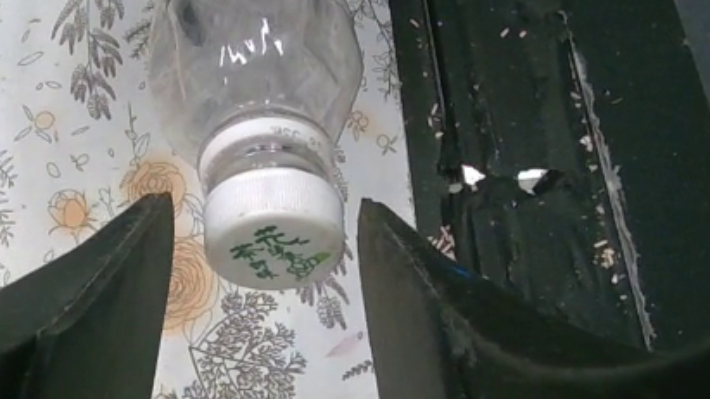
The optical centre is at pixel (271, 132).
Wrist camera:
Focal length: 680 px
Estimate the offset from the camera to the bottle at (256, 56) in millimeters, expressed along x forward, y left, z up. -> 163, 4, 18
